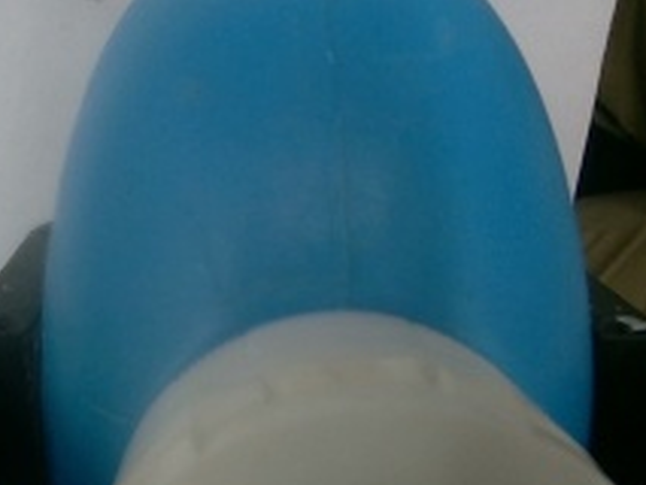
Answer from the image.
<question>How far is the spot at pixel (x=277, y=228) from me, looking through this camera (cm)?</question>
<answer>approx. 7.6 cm</answer>
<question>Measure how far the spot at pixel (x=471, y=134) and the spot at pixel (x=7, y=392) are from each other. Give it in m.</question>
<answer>approx. 0.065 m</answer>
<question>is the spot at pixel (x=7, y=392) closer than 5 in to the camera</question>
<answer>yes</answer>
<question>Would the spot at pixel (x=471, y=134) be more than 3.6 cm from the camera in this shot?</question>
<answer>yes</answer>
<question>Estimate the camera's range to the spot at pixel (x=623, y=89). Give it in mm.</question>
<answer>approx. 402 mm</answer>
